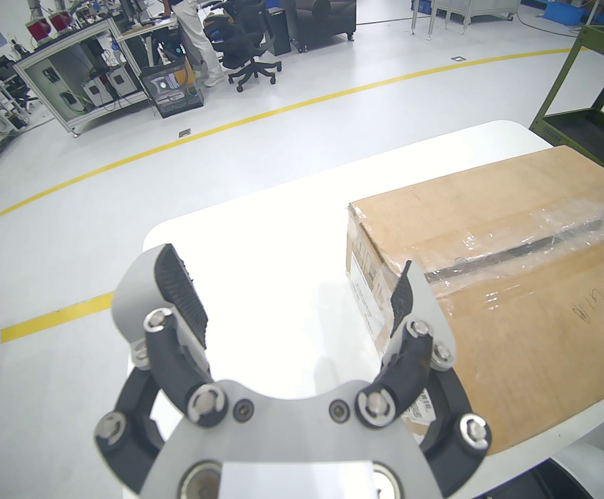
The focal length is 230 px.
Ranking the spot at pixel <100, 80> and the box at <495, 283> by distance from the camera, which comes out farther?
the spot at pixel <100, 80>
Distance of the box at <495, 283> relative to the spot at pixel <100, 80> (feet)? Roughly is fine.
12 ft
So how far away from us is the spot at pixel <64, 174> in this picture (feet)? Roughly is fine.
7 ft
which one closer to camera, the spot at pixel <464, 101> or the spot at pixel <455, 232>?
the spot at pixel <455, 232>
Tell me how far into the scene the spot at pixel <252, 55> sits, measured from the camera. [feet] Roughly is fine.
7 ft
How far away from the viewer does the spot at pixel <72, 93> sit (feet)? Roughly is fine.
7 ft
